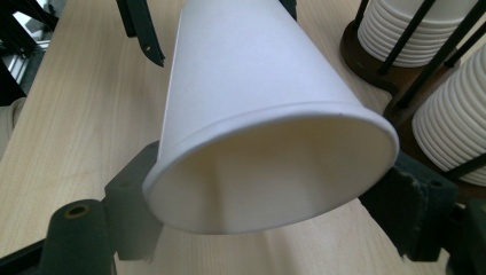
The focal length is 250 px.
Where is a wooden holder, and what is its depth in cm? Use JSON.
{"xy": [359, 54], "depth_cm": 23.5}
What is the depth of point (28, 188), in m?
0.18
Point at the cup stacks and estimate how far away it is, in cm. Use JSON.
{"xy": [440, 115], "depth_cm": 16.3}
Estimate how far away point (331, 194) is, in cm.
9.0
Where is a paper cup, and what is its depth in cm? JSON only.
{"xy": [258, 115], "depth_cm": 4.8}
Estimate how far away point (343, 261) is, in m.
0.15
